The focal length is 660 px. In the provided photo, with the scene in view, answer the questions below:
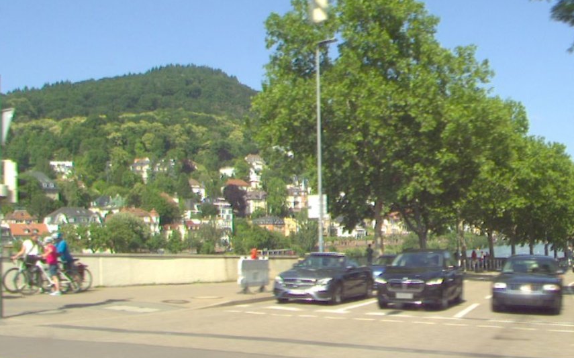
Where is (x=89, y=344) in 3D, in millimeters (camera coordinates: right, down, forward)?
(-2978, 2457, 10383)

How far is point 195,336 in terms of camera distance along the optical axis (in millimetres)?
11314

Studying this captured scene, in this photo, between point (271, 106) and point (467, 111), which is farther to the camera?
point (271, 106)

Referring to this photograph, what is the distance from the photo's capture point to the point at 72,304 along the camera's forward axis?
16357mm

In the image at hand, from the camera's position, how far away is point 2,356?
939 centimetres

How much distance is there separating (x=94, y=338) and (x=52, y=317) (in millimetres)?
3465

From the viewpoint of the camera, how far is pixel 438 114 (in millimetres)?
35496

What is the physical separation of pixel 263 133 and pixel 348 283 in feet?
57.1

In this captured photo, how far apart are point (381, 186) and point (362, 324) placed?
75.7 ft

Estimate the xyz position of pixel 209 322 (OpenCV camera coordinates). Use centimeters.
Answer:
(-155, 281, 1352)

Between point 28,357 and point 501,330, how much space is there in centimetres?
820

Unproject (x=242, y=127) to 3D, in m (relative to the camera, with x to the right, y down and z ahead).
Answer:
(-2.47, -2.86, 39.76)

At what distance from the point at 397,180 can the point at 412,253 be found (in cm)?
2037

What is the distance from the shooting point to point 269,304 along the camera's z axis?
1798 centimetres

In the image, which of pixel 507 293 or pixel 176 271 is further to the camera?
pixel 176 271

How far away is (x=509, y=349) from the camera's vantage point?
9.76 meters

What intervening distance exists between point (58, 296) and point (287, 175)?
19977 mm

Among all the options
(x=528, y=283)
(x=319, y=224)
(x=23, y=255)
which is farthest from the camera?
(x=319, y=224)

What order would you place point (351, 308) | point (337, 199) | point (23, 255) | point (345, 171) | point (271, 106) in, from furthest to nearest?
point (337, 199)
point (345, 171)
point (271, 106)
point (23, 255)
point (351, 308)

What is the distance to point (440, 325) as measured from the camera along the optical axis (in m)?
13.1

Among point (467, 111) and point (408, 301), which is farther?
point (467, 111)

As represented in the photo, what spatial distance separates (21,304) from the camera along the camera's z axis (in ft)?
53.4

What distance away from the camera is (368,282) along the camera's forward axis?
68.0ft
